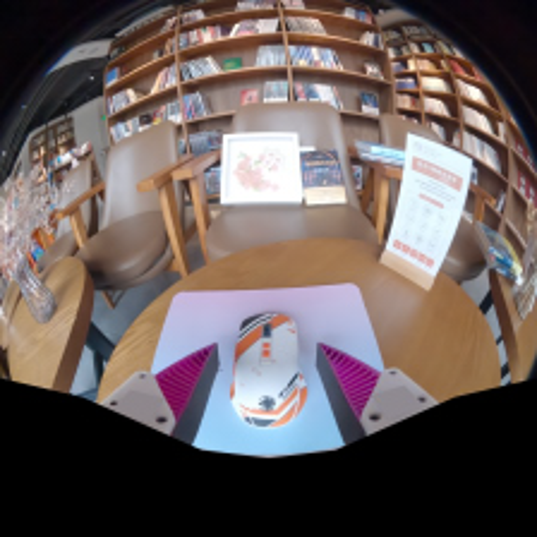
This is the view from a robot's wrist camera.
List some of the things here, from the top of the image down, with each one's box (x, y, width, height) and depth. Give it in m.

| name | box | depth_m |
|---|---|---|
| brown leather chair | [173, 103, 206, 158] | 0.608 |
| brown leather chair | [58, 122, 134, 168] | 0.591 |
| white framed picture | [221, 132, 81, 72] | 0.708 |
| white menu sign | [386, 134, 86, 154] | 0.204 |
| dark blue book | [300, 151, 43, 38] | 0.687 |
| small wooden table | [98, 240, 403, 160] | 0.197 |
| pink blue mouse pad | [151, 283, 233, 172] | 0.118 |
| white orange computer mouse | [230, 314, 77, 115] | 0.153 |

